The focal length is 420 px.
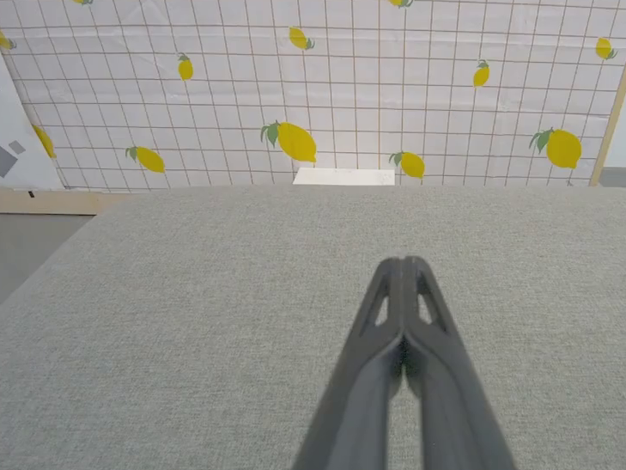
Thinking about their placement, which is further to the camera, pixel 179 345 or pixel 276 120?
pixel 276 120

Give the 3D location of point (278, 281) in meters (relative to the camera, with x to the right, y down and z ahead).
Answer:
(-0.024, 0.032, 0.309)

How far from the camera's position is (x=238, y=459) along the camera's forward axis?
20.7cm

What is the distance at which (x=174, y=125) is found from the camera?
3.012 feet

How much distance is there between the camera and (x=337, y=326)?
265 millimetres

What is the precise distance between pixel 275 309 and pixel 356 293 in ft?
0.18

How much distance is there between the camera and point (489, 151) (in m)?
0.83

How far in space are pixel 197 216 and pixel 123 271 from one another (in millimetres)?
81

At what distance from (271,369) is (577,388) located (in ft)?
0.55

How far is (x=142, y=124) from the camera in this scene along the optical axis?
92.5cm

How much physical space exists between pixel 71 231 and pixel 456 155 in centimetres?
86.2

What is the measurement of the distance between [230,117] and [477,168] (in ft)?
1.68

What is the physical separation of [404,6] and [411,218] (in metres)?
0.53

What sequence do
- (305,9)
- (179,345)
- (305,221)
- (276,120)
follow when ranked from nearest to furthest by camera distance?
(179,345)
(305,221)
(305,9)
(276,120)

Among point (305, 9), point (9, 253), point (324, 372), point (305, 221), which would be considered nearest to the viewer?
point (324, 372)

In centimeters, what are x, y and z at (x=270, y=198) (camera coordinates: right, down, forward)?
(-4.0, -3.6, 41.6)

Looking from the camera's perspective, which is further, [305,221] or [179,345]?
[305,221]

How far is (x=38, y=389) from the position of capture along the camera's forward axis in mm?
264

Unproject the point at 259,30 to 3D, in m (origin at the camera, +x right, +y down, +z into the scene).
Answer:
(-0.093, -0.365, 0.784)

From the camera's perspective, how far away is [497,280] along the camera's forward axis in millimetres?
281

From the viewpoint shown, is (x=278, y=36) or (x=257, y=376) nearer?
(x=257, y=376)

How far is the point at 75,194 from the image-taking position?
41.41 inches

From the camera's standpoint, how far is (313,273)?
0.31 meters
